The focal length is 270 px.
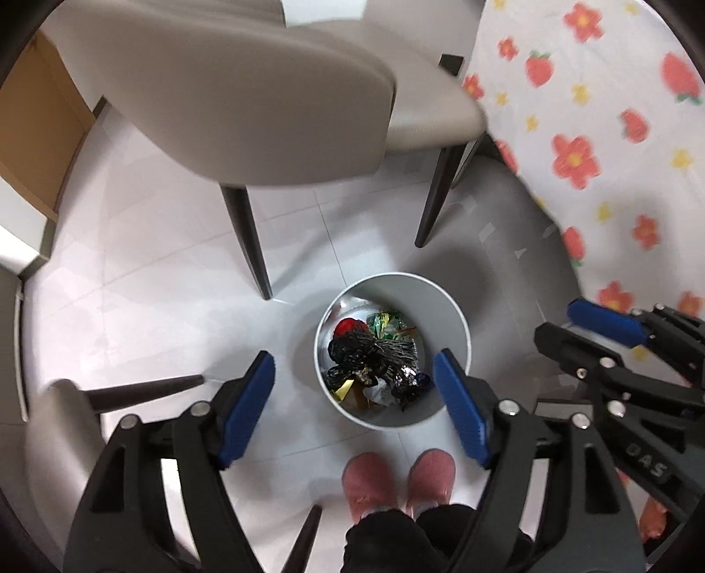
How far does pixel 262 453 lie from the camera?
53.9cm

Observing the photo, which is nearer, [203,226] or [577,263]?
[577,263]

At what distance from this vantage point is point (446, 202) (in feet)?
2.54

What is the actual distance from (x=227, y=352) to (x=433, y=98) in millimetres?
668

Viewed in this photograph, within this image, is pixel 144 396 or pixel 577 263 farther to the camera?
pixel 144 396

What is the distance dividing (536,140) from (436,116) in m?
0.13

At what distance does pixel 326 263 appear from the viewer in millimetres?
685

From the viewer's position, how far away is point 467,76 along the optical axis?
301 mm

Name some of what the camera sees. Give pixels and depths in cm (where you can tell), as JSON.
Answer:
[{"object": "crumpled black bag", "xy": [375, 357], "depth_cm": 52.6}, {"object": "round white trash bin", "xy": [410, 295], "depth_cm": 45.7}, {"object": "beige chair", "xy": [247, 102], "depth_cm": 15.8}, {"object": "flowered tablecloth", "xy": [595, 154]}]

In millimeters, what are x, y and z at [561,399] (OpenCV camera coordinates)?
(648, 355, 606)

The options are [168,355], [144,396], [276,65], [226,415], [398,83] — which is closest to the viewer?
[226,415]

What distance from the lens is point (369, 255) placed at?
2.297 ft

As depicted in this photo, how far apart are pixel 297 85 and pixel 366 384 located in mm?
514

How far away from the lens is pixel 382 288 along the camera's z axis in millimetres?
455

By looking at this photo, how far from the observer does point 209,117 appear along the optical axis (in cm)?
16.4

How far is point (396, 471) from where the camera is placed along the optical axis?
0.55 metres

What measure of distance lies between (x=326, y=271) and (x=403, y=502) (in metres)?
0.64

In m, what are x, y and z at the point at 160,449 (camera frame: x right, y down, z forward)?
(-0.061, 0.052, 0.057)
